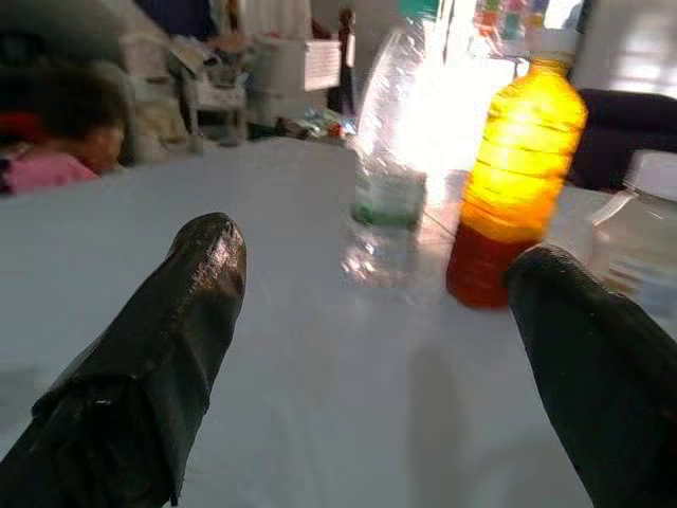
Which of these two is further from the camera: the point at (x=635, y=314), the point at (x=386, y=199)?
point at (x=386, y=199)
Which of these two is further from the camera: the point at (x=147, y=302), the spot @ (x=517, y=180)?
spot @ (x=517, y=180)
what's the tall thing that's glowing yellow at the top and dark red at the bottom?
it's a plastic bottle with colored liquid in it.
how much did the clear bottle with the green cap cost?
can't tell from the photo
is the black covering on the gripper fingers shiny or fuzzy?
shiny
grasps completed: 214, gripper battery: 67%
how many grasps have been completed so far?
214 grasps
